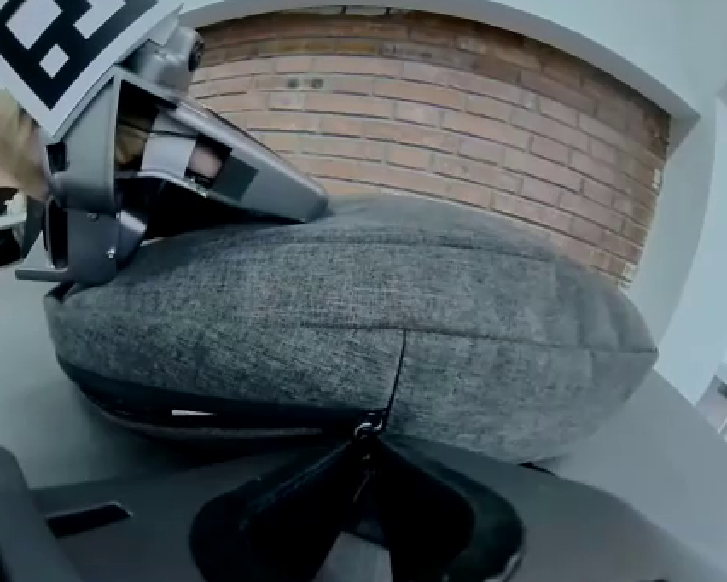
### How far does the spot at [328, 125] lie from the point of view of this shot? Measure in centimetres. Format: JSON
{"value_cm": 63.3}

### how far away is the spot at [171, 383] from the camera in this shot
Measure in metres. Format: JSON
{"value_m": 0.105}

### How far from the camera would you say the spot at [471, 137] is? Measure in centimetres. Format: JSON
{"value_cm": 58.5}

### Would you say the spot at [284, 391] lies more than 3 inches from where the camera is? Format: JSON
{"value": true}

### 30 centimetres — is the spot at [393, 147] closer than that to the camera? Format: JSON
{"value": false}

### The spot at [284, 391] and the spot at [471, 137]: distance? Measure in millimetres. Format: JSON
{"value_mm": 724}

